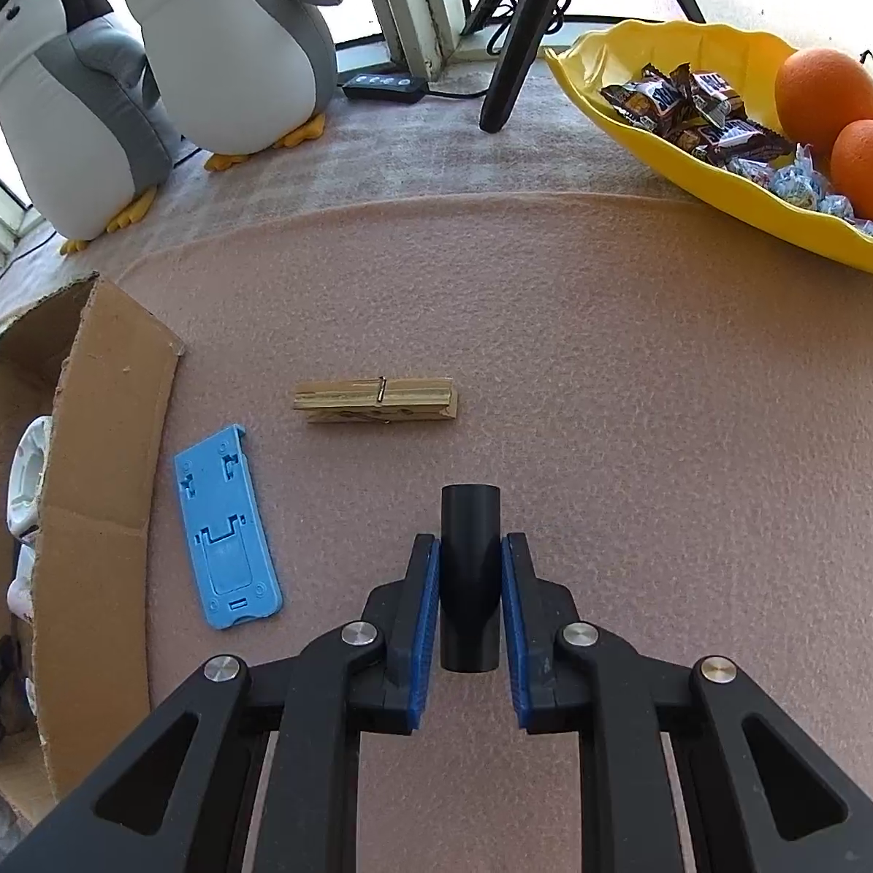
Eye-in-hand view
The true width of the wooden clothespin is 1.6 cm.
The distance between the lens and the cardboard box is 13.8 cm.
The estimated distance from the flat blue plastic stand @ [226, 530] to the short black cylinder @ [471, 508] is 10.5 cm.
